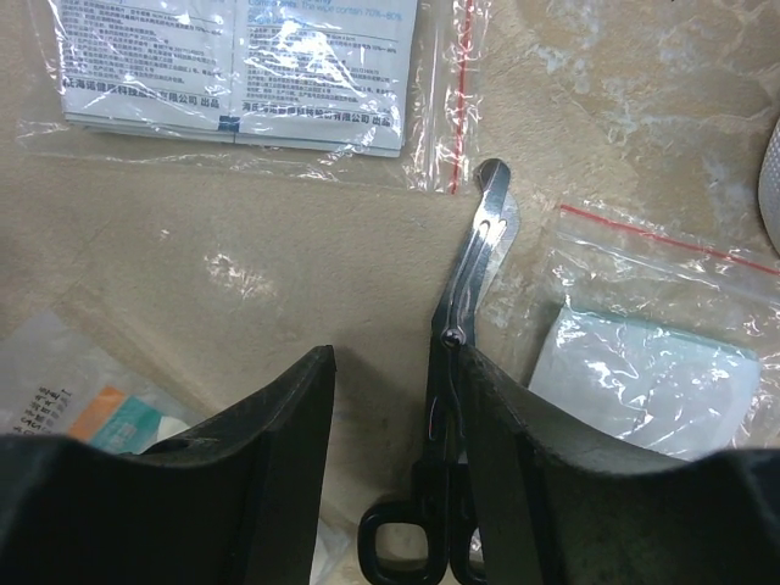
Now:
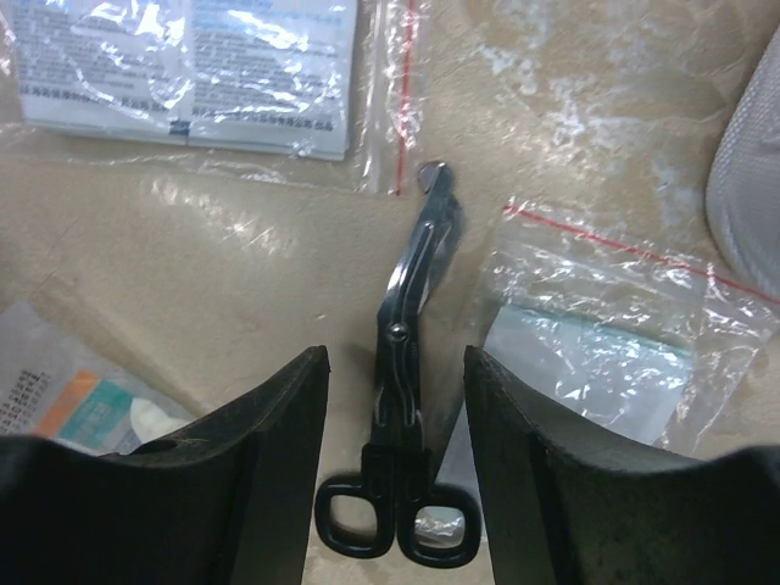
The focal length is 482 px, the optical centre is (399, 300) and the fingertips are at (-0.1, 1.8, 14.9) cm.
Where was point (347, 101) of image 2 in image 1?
[405, 98]
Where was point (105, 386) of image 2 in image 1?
[132, 404]
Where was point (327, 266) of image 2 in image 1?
[376, 269]
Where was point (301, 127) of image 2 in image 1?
[357, 122]
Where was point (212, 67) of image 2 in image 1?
[267, 61]
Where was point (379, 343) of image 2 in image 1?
[433, 350]
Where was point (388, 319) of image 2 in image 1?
[442, 325]
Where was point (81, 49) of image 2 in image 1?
[131, 42]
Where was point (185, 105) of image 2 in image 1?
[236, 100]
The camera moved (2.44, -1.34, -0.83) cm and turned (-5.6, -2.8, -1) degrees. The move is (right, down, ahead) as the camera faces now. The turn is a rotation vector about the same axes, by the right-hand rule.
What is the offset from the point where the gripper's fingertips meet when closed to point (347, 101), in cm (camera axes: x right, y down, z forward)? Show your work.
In image 1: (405, 98)
Lens distortion: small
Without the rotation = (405, 98) rotated by (5.6, 2.8, 1) degrees = (434, 40)
Parallax in x = 434 - 347 = 87 px
Pixels from centre = 434 - 399 = 35 px
Depth = (focal length * move right - pixels from centre * move ahead) / parallax = (482 * 2.44 - 35 * (-0.83)) / 87 = (1176.08 - (-29.05)) / 87 = 1205.13 / 87 = 13.9 cm
Right of the camera = (x - centre x) * depth / focal length = (347 - 399) * 13.9 / 482 = -1.5 cm
Down from the camera = (y - centre y) * depth / focal length = (101 - 300) * 13.9 / 482 = -5.7 cm
Offset = (right, down, depth) - fingertips = (-1.5, -5.7, 13.9) - (-0.1, 1.8, 14.9) = (-1.4, -7.5, -1.0) cm
Would closing now pinch that exact spot? no
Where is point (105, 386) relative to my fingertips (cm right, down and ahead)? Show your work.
In image 1: (132, 404)
Lens distortion: small
Without the rotation = (132, 404) rotated by (5.6, 2.8, 1) degrees = (164, 349)
Parallax in x = 164 - 105 = 59 px
Pixels from centre = 164 - 399 = -235 px
Depth = (focal length * move right - pixels from centre * move ahead) / parallax = (482 * 2.44 - (-235) * (-0.83)) / 59 = (1176.08 - 195.05) / 59 = 981.03 / 59 = 16.6 cm
Right of the camera ≈ -10.3 cm
Down from the camera ≈ 3.1 cm
Offset = (right, down, depth) - fingertips = (-10.3, 3.1, 16.6) - (-0.1, 1.8, 14.9) = (-10.2, 1.3, 1.7) cm
Would closing now pinch that exact spot? no
